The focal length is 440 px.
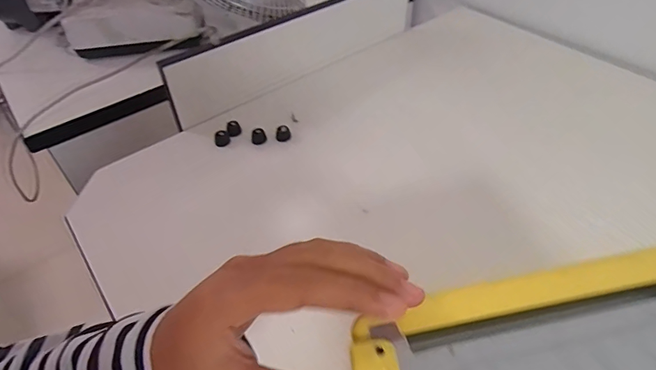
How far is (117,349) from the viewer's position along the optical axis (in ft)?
0.697

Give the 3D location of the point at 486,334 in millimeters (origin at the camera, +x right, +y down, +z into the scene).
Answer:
(66, 62, 182)

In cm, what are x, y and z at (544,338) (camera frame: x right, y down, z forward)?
(8.8, 6.3, 17.8)

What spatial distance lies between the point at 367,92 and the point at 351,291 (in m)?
0.467

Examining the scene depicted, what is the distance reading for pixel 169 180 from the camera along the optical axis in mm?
543

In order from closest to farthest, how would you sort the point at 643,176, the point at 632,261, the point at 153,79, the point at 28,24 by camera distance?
1. the point at 632,261
2. the point at 643,176
3. the point at 153,79
4. the point at 28,24

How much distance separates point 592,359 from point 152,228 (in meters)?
0.520

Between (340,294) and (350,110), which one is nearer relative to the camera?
(340,294)

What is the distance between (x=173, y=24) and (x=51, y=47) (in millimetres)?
227

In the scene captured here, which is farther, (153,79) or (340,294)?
(153,79)

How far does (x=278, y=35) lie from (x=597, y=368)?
51.3cm

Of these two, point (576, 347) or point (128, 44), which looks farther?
point (128, 44)

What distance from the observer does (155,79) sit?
610 mm

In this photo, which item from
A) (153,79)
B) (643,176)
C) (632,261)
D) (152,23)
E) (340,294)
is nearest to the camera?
(340,294)

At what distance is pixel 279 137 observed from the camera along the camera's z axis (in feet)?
1.742

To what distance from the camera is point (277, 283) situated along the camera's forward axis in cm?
17.0

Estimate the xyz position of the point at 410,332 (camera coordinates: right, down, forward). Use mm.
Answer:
(36, 64, 189)

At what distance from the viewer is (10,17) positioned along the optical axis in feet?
2.492

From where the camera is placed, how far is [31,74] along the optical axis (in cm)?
67.9

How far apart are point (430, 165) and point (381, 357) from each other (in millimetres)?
408

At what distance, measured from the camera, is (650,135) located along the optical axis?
53.8 centimetres

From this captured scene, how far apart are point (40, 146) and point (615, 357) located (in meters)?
0.647

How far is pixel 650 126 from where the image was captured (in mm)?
540
